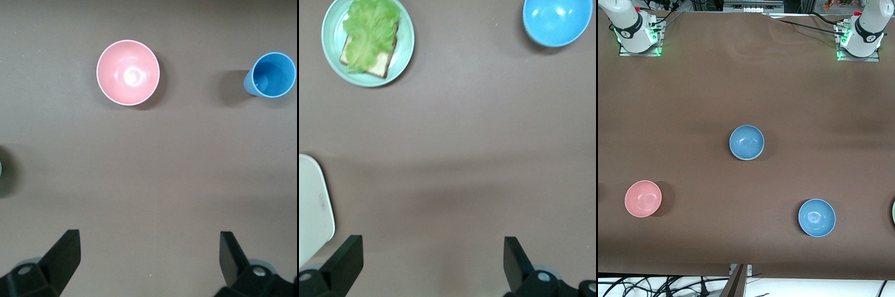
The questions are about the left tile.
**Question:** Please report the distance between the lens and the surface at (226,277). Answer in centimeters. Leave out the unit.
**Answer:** 12.6

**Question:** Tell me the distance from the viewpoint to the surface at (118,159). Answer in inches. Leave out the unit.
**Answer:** 23.3

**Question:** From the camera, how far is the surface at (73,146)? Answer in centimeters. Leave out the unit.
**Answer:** 60.3

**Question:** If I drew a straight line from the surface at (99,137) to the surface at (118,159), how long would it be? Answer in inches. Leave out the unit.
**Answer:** 2.8

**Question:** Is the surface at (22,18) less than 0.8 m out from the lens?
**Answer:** Yes

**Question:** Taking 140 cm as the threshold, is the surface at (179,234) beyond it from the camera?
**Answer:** No

